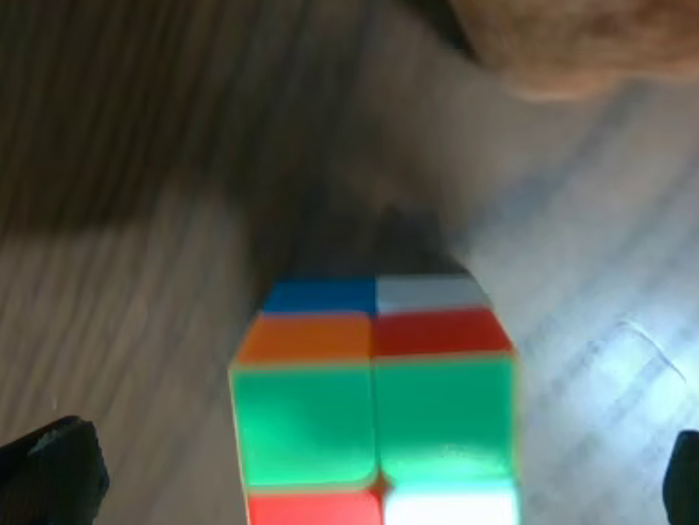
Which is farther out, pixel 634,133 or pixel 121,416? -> Pixel 121,416.
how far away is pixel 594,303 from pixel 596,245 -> Just about 0.6 in.
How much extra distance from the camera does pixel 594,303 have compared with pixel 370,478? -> It's 1.7 in farther away.
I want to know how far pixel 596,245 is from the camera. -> It's roughly 5.6 in from the lens.
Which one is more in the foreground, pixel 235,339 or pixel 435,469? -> Pixel 435,469 is nearer the lens.
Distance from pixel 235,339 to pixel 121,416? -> I'd say 1.5 in.
